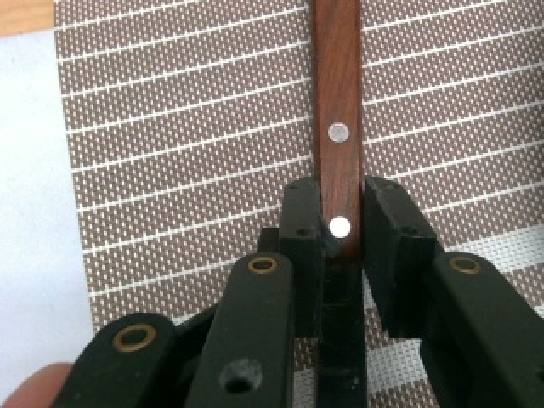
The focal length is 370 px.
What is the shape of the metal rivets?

The metal rivets are round.

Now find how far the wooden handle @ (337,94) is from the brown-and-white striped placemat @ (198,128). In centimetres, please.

4.8 centimetres

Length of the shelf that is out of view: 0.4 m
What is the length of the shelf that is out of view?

The shelf that is out of view is 0.4 m long.

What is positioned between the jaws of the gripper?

A wooden handle with round metal rivets is positioned between the jaws.

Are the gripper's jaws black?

Yes

